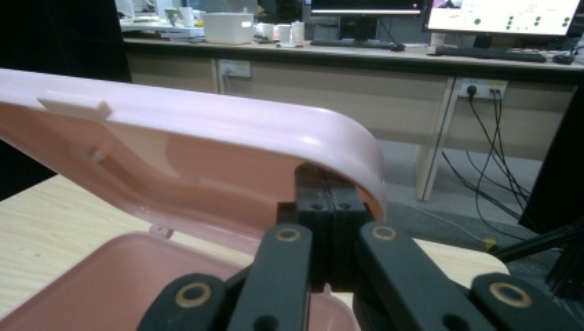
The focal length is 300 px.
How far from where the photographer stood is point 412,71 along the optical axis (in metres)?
1.231

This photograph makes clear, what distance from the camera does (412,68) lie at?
4.010 feet

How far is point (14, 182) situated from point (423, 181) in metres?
1.700

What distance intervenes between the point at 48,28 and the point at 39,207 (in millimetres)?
900

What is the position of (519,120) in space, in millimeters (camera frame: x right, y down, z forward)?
(971, -195, 1256)

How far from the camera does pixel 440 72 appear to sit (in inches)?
47.08

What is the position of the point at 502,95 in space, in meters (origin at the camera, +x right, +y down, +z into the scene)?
(0.885, -0.297, 1.242)

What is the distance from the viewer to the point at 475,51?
131.1 cm

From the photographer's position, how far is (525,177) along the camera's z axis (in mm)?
1494

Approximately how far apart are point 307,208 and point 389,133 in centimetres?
152.0

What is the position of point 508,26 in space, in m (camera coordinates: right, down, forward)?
(0.965, -0.619, 1.312)

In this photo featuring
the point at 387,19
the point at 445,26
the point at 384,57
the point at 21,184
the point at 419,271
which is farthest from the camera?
the point at 387,19

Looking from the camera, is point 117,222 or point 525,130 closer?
point 117,222

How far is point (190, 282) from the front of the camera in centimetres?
6.1

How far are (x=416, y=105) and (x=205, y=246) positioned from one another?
4.186 ft

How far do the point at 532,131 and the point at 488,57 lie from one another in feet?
1.221

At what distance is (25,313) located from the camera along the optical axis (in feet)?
0.669

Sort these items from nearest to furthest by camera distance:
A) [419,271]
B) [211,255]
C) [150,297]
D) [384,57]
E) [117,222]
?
1. [419,271]
2. [211,255]
3. [150,297]
4. [117,222]
5. [384,57]

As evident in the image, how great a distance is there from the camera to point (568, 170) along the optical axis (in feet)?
3.295

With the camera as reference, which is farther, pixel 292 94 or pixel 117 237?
pixel 292 94

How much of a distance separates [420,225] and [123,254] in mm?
1382

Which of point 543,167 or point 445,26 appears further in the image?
point 445,26

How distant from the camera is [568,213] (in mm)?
1055
